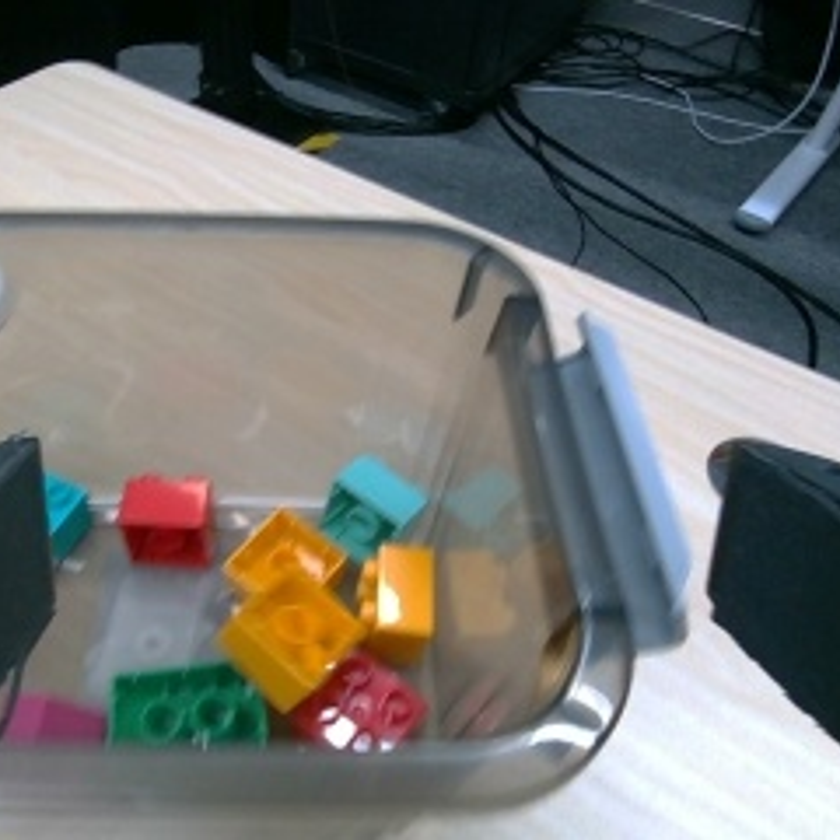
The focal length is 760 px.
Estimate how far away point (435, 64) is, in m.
1.663
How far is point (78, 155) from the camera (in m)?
0.495
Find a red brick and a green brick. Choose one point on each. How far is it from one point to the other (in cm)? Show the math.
Red brick: at (166, 519), depth ≈ 27.3 cm
Green brick: at (187, 701), depth ≈ 24.5 cm
Gap in the image plane ≈ 5.6 cm
Depth gap = 27.3 - 24.5 = 2.8 cm
Distance = √(gap in the image plane² + depth gap²) = √(5.6² + 2.8²) = 6.3 cm
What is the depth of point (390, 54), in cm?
169.8
